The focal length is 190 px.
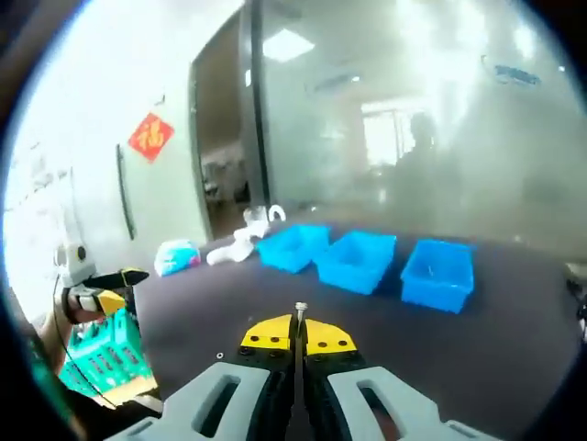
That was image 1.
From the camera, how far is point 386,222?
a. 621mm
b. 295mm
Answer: a
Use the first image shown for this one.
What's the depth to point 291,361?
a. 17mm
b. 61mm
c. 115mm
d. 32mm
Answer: b
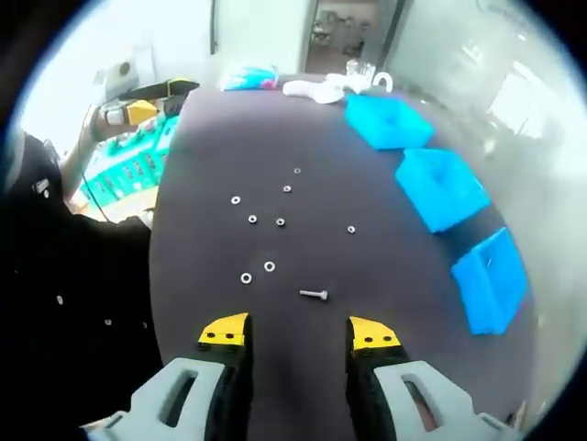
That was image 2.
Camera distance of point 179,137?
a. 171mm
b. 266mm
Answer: b
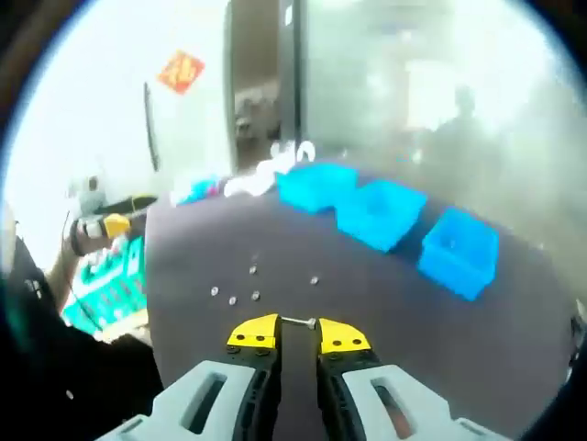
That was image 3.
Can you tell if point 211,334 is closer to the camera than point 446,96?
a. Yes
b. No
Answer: a
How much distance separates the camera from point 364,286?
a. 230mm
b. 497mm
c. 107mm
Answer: a
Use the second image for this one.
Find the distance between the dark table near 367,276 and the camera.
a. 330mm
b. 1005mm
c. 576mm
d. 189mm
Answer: d
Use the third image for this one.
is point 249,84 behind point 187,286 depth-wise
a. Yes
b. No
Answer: a
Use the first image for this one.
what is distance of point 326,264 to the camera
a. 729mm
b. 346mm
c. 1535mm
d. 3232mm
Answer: b
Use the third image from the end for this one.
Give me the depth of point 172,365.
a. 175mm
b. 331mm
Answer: a
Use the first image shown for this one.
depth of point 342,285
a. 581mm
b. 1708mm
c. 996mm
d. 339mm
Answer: d
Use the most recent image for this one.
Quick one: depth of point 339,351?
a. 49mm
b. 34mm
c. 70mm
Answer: c
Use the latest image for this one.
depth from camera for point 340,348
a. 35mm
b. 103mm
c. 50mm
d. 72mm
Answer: d
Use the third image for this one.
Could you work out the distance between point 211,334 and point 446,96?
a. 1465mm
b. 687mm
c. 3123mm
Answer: b
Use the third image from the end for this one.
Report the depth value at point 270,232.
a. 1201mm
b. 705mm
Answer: b
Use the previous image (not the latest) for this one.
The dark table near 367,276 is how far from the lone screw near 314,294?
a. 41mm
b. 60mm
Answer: b
